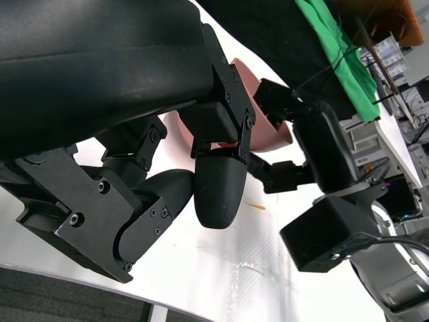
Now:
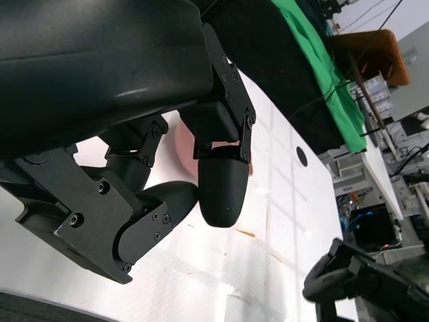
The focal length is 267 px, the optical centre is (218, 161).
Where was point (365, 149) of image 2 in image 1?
[379, 118]
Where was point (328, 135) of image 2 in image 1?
[339, 105]
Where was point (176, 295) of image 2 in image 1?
[187, 268]
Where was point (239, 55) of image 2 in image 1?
[239, 27]
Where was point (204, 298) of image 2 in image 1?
[216, 270]
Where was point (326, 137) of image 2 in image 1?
[337, 108]
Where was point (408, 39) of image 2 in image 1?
out of view
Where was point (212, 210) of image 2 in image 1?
moved
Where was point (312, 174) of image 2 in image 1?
hidden
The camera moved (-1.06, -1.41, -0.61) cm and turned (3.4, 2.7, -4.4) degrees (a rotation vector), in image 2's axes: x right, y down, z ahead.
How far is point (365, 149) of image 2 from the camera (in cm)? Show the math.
In image 1: (379, 118)
Lens distortion: small
Without the rotation = (379, 118) rotated by (-3.4, -2.7, 4.4) degrees = (363, 147)
Disparity in x = 363 − 365 = -2 px, too small to triangulate
Depth by eye ≈ 111.3 cm
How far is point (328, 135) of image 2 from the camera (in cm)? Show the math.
In image 1: (339, 105)
Lens distortion: small
Without the rotation = (339, 105) rotated by (-3.4, -2.7, 4.4) degrees = (326, 131)
Disparity in y = 131 − 135 = -4 px, too small to triangulate
Depth by eye ≈ 106.9 cm
